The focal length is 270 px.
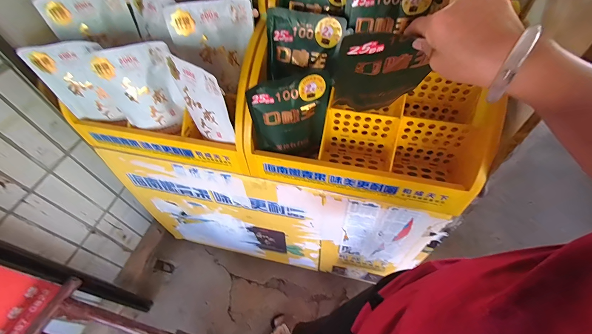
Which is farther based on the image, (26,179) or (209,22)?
(26,179)

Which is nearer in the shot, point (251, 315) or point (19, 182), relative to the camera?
point (19, 182)

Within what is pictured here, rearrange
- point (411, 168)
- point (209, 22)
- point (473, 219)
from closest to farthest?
point (209, 22)
point (411, 168)
point (473, 219)

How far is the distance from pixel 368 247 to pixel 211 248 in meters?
0.80

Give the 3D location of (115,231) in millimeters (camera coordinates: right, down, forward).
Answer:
(-723, 256, 1082)

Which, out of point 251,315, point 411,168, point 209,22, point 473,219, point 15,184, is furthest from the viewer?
point 473,219

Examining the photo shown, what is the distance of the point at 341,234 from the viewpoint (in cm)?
84.7

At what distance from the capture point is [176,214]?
1045 millimetres

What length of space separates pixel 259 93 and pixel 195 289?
1080 mm

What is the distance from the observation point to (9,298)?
0.80 metres

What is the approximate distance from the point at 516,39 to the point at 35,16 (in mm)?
981

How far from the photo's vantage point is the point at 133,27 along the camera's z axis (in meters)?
0.69

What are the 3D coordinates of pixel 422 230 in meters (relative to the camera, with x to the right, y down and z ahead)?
(0.332, 0.166, 0.711)

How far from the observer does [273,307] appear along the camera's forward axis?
1148 millimetres

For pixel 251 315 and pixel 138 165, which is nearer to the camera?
pixel 138 165

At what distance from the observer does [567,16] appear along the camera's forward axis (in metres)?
0.43

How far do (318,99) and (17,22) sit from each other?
29.31 inches

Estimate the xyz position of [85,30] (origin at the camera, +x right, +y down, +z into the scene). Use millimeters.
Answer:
(-518, -336, 664)

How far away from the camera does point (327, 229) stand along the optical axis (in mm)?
842

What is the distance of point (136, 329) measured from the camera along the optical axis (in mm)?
798

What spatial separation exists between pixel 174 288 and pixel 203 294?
6.74 inches

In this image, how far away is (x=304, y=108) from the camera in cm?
55.5

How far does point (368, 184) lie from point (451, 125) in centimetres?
20.6
